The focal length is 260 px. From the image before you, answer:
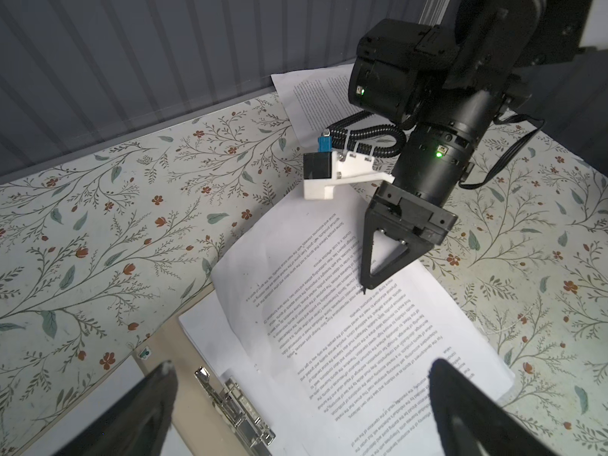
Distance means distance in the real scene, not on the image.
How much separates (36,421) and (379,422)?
0.36m

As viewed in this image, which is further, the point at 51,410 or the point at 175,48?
the point at 175,48

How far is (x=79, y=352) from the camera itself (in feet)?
0.97

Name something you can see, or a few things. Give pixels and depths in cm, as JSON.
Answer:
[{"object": "top sheet", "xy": [352, 315], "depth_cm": 28.6}, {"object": "tan cardboard folder", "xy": [170, 343], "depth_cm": 30.3}]

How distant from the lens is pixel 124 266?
34.7 centimetres

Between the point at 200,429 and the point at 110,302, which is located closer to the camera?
the point at 200,429

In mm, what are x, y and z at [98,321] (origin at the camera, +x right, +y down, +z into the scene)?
(-254, 108, 313)

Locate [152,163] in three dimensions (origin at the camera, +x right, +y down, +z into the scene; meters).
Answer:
(-0.258, -0.102, 0.434)

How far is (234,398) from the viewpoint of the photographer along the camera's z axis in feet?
0.88

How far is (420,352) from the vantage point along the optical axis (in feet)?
0.90

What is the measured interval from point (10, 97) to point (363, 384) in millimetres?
603

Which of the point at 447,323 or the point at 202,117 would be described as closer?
the point at 447,323

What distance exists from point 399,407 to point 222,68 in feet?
1.93

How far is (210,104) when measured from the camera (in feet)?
1.77

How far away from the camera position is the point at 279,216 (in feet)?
1.06

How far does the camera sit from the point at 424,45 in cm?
20.7

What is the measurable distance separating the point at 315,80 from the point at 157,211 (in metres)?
0.42

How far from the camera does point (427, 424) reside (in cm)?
27.4
